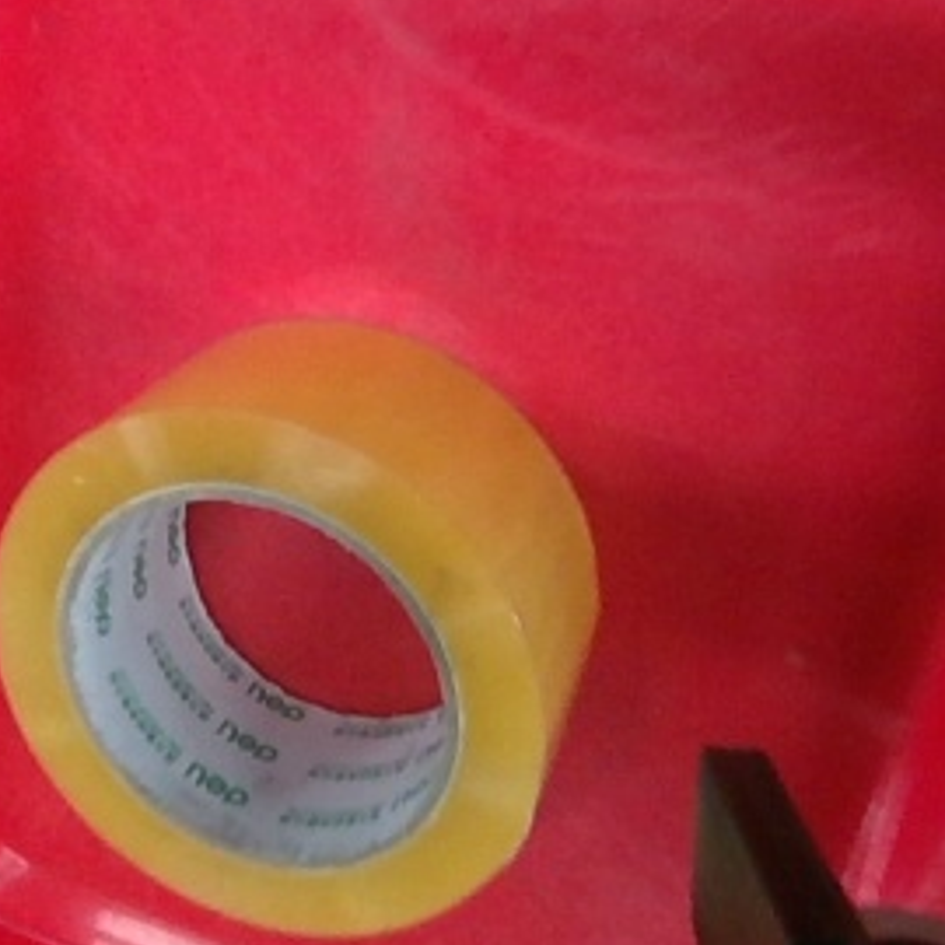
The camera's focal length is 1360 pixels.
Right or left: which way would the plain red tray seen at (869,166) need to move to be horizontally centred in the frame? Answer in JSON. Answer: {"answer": "left"}
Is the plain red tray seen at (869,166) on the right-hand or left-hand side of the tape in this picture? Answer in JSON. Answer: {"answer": "right"}
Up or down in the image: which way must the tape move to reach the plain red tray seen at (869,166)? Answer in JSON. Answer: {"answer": "up"}
